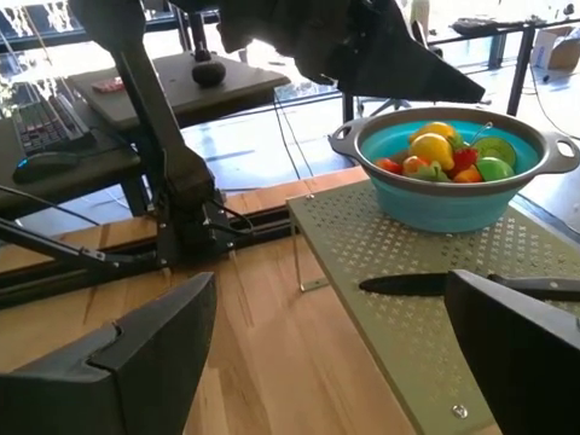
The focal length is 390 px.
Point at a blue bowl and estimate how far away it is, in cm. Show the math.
Position in the image: (440, 207)
Edge pixels: (366, 170), (572, 170)
Size in pixels = 572 − 366 = 206 px
Physical size ≈ 18.1 cm
Distance = focal length × physical size / size in pixels = 390 × 18.1 / 206 = 34.3 cm
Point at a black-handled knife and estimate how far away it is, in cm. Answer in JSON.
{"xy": [416, 284], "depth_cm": 34.9}
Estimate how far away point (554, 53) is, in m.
3.59
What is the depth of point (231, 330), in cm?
52.0
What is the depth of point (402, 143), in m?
0.48
